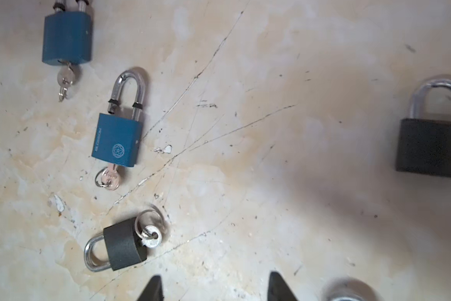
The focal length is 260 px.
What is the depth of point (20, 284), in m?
0.245
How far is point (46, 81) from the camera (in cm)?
24.7
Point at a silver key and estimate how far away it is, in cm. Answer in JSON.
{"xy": [67, 76], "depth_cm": 22.9}
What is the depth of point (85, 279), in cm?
22.1
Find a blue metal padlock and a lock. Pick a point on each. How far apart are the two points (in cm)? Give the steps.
Blue metal padlock: at (119, 131), depth ~ 20.1 cm
Lock: at (435, 144), depth ~ 13.8 cm
Gap across the image ~ 19.1 cm
Depth gap = 20.1 - 13.8 = 6.3 cm
Total distance = sqrt(gap across the image**2 + depth gap**2) = sqrt(19.1**2 + 6.3**2) = 20.1 cm
